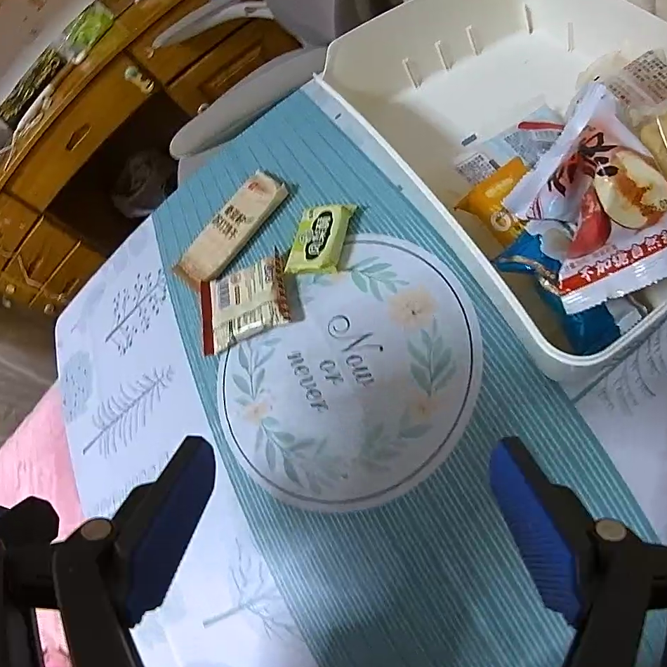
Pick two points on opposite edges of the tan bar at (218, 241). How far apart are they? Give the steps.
Actual span ≈ 12.3 cm
Endpoints: (186, 279), (275, 178)
Span in pixels = √((275 − 186)² + (279 − 178)²) = 135 px
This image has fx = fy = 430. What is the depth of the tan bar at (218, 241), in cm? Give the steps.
Depth = focal length × actual span ÷ span in pixels = 430 × 12.3 ÷ 135 = 39.2 cm
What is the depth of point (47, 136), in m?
0.795
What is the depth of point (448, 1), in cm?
29.4
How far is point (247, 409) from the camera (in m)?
0.314
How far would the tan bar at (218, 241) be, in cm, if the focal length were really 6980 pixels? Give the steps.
Depth = focal length × actual span ÷ span in pixels = 6980 × 12.3 ÷ 135 = 636.0 cm
